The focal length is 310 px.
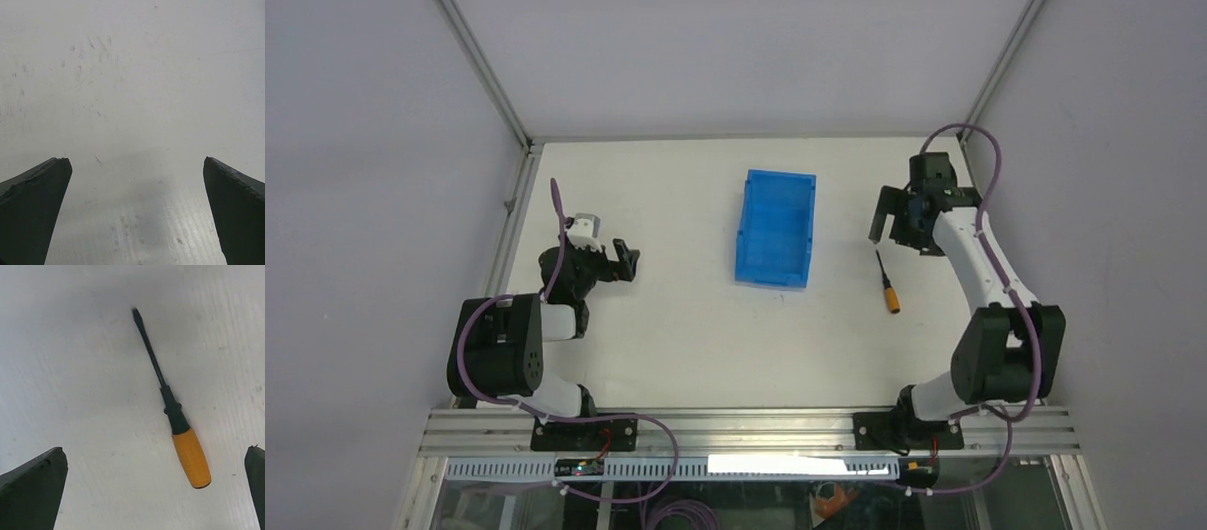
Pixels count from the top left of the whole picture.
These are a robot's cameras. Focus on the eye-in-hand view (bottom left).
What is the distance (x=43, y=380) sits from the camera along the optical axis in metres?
0.273

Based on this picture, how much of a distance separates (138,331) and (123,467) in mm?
126

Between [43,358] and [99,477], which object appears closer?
[43,358]

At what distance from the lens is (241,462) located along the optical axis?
27.2 cm

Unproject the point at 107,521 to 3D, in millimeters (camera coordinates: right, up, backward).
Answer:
(-26, -128, -312)

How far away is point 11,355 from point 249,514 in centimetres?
26.4

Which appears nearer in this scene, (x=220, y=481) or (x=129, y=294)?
(x=129, y=294)

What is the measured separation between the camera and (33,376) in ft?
0.894

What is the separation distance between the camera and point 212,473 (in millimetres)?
279

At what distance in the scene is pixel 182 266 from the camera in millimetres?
231

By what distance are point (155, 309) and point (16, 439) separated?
0.571 feet

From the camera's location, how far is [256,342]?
0.239 meters

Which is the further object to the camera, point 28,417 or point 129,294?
point 28,417

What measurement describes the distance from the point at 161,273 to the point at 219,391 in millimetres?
104

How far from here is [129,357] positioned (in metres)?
0.256

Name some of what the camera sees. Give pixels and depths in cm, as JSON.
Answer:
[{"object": "screwdriver", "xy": [174, 418], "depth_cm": 26.1}]

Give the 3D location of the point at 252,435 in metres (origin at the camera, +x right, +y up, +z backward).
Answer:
(0.107, -0.034, -0.263)

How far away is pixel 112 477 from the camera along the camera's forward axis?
0.964ft
